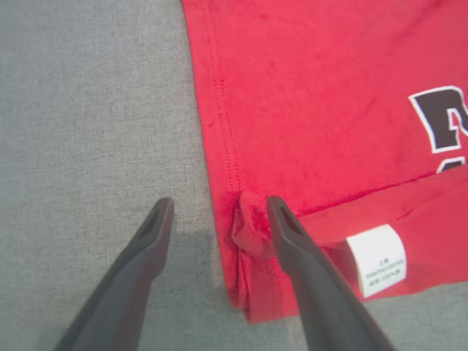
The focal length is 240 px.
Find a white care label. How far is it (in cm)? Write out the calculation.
Location: (377, 249)
Edge pixels: (369, 230), (388, 287)
Apparent size = √((388 - 369)² + (287 - 230)²) = 60 px
Real size ≈ 2.9 cm
Depth = focal length · real size / apparent size = 240 · 2.9 / 60 = 11.6 cm
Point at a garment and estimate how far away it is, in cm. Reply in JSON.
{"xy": [366, 99], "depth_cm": 15.7}
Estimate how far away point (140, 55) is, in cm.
16.1
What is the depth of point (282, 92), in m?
0.16
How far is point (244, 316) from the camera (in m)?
0.13
